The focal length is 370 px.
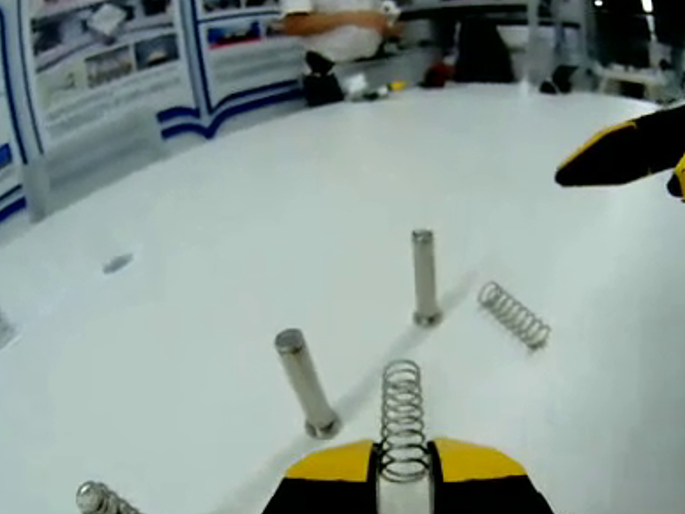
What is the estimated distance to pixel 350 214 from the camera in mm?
368

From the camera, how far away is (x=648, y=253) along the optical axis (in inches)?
8.93

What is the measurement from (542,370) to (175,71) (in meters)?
2.25

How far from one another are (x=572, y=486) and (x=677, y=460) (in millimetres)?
55

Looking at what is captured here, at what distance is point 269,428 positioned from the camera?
0.552 ft

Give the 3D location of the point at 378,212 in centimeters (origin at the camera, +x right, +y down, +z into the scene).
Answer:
(3.5, -4.3, 36.1)

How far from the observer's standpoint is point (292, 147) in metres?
0.69

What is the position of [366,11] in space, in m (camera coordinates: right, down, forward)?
(0.063, -0.999, 1.293)

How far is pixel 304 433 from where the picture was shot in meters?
0.16

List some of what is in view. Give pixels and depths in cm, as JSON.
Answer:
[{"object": "loose spring", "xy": [514, 317], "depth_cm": 19.8}, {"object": "white worktop", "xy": [669, 415], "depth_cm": 11.5}]

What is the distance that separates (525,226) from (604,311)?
0.12m

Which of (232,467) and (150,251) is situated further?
(150,251)

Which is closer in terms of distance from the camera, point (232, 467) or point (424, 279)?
point (232, 467)

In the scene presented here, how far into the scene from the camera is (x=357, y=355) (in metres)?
0.20

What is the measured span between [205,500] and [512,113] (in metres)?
0.90

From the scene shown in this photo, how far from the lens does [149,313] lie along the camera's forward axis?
274mm

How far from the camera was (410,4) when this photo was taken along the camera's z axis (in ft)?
7.12

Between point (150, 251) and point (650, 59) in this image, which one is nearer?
point (150, 251)
